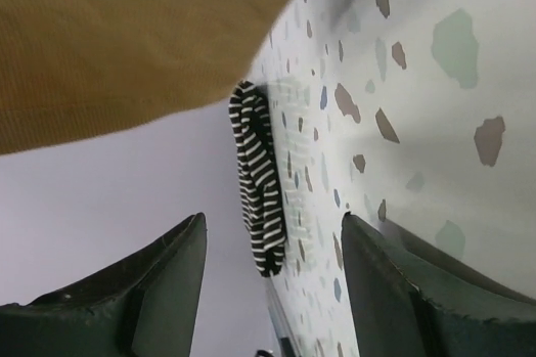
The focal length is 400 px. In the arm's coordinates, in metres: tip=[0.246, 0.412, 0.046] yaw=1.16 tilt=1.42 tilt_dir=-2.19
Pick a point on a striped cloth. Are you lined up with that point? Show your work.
Striped cloth: at (250, 104)
Going straight down, the gripper lands at: (371, 214)
Offset right in the picture ≈ -0.254 m
Offset up in the picture ≈ -0.086 m (as if seen from straight overhead; perspective puts the point's pixel above the landing spot)
Picture right, in the arm's axes = (cos(yaw), sin(yaw)) = (cos(1.16), sin(1.16)) = (0.399, 0.917)
Picture up, in the arm's axes = (-sin(yaw), cos(yaw)) = (-0.917, 0.399)
Move = offset right * picture right + offset up * picture up = -0.254 * (0.399, 0.917) + (-0.086) * (-0.917, 0.399) = (-0.022, -0.267) m
New position = tip + move = (0.246, 0.412) + (-0.022, -0.267) = (0.224, 0.145) m
Distance to move = sqrt((-0.022)^2 + (-0.267)^2) = 0.268 m
Lined up (within 0.02 m)? 0.268 >= 0.02, so no
